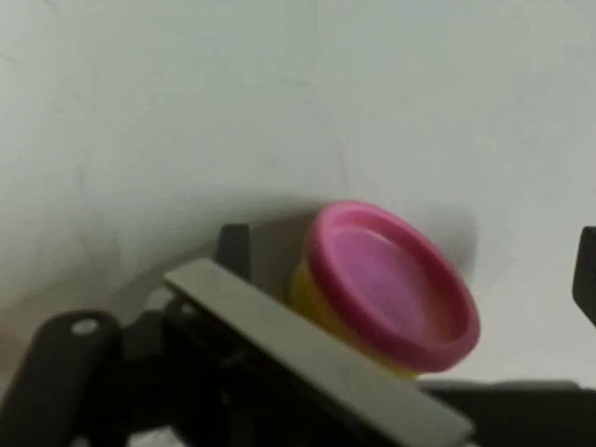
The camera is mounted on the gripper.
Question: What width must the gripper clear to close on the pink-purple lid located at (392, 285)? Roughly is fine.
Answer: ~54 mm

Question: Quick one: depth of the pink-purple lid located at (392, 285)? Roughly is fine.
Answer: ~170 mm

